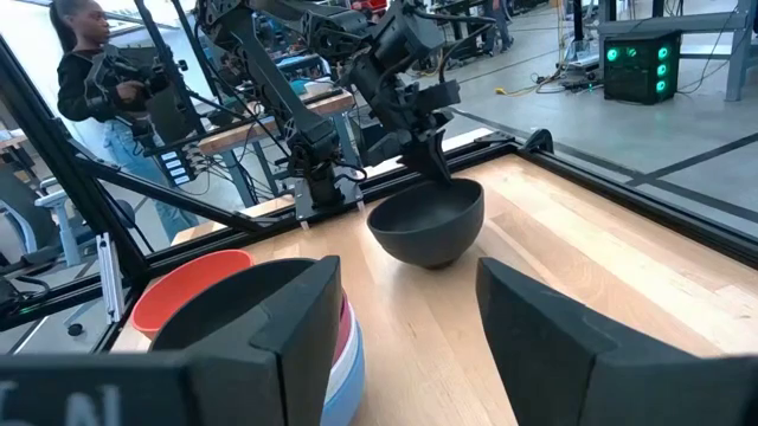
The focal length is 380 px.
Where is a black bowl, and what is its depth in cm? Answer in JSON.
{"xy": [419, 240], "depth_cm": 43.0}
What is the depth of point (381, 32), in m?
0.482
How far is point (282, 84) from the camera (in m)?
0.646
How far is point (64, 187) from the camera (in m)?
0.581
